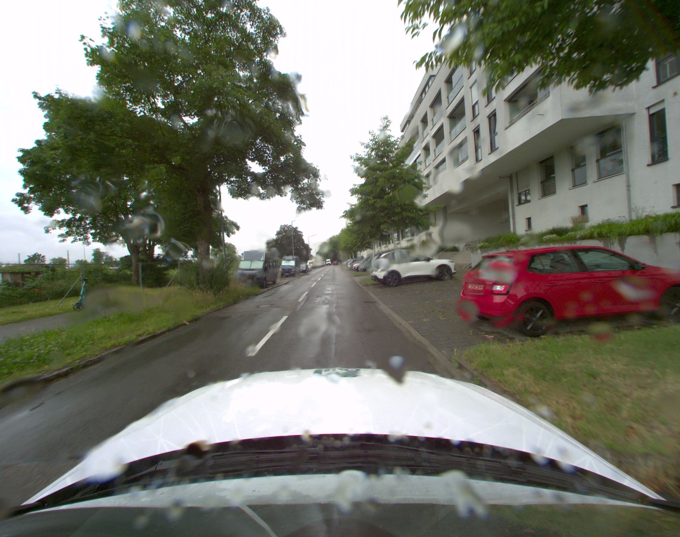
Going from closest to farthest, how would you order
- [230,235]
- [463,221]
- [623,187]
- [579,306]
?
[579,306], [623,187], [230,235], [463,221]

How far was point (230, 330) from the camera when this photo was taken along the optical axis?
6.80m

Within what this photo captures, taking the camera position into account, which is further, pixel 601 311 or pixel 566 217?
pixel 566 217

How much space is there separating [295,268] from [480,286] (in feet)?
100

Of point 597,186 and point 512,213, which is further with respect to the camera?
point 512,213

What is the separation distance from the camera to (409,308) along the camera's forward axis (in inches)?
339

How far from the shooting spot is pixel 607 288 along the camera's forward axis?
197 inches

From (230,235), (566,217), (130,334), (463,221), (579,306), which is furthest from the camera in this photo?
(463,221)

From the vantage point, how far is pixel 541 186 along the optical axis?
17.9 metres

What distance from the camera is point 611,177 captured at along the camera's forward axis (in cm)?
1335

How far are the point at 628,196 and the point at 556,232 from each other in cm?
283

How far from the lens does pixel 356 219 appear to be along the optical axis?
19.2m

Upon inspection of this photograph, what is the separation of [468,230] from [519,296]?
29.2 metres

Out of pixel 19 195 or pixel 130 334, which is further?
pixel 19 195

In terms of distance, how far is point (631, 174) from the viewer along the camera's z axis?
12451 millimetres

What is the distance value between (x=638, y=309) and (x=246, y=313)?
932 centimetres

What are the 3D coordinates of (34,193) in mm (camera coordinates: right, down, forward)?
(-23283, -5649, 21024)

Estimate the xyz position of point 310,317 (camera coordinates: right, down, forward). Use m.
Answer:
(-0.84, 1.33, 7.86)

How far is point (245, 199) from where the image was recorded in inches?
657

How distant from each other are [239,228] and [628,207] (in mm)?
27835

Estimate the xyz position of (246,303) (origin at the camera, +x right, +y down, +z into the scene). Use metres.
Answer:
(-3.95, 1.45, 11.97)

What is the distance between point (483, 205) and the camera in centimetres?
3092

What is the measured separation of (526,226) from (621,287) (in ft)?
54.4
